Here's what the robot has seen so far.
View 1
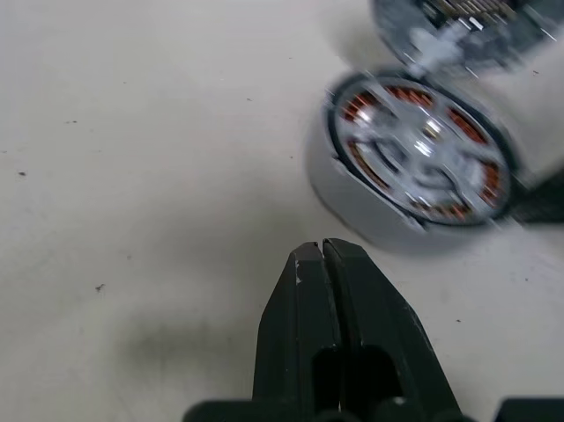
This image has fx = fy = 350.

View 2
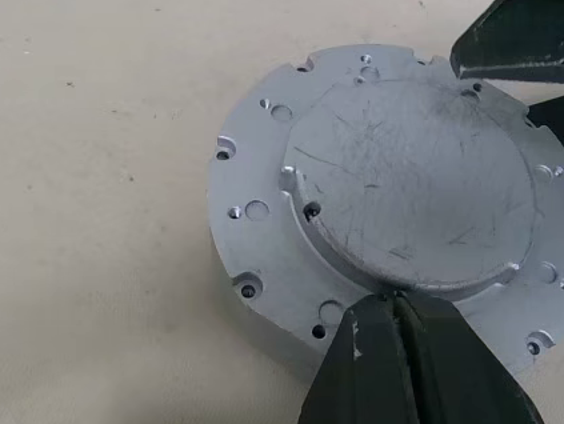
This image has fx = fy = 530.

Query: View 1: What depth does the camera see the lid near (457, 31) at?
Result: Somewhere near 6.4 inches.
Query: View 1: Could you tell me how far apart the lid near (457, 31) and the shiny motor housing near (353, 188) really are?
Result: roughly 3.8 inches
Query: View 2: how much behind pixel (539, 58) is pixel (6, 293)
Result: Pixel (6, 293) sits 1.2 inches further back.
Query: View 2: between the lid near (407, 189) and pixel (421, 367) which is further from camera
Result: I'd go with the lid near (407, 189).
